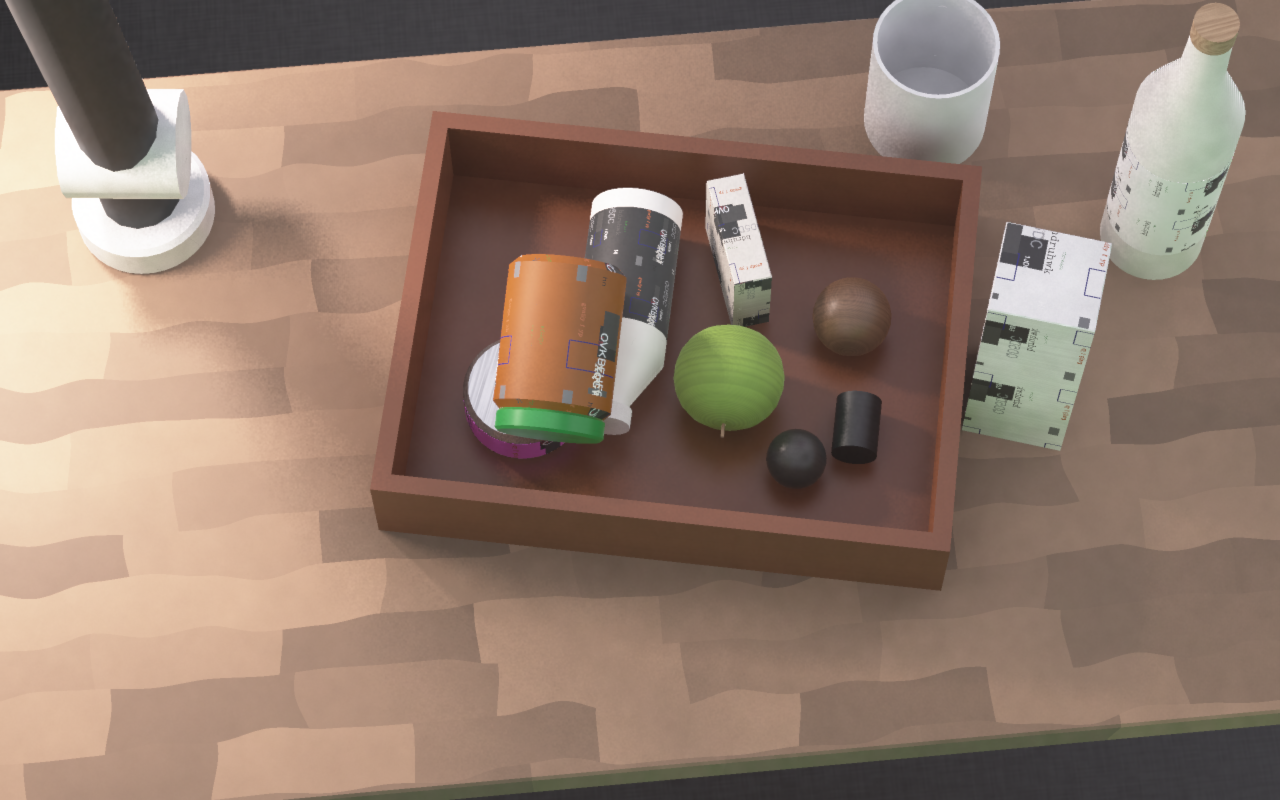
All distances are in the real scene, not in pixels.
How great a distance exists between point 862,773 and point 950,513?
917 millimetres

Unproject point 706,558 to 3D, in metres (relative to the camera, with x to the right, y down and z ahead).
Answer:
(0.047, 0.111, 2.223)

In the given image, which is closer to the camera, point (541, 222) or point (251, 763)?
point (251, 763)

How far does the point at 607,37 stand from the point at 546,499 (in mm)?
1288

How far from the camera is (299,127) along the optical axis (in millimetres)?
2382

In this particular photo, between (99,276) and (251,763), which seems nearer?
(251,763)

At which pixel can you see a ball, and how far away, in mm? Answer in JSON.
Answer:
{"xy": [796, 458], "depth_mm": 2221}

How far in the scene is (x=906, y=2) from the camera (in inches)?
90.63

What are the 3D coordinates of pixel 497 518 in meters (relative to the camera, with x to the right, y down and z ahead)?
(-0.099, 0.082, 2.201)

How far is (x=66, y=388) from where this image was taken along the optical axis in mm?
2295

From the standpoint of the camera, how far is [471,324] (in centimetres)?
231.1

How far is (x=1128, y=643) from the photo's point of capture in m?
2.21

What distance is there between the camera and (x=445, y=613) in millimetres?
2222

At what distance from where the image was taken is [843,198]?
2323 millimetres

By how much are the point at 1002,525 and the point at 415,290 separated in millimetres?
448

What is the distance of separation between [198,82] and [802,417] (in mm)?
531

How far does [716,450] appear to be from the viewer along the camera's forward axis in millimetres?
2269

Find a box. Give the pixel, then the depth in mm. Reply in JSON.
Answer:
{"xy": [738, 251], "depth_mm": 2251}
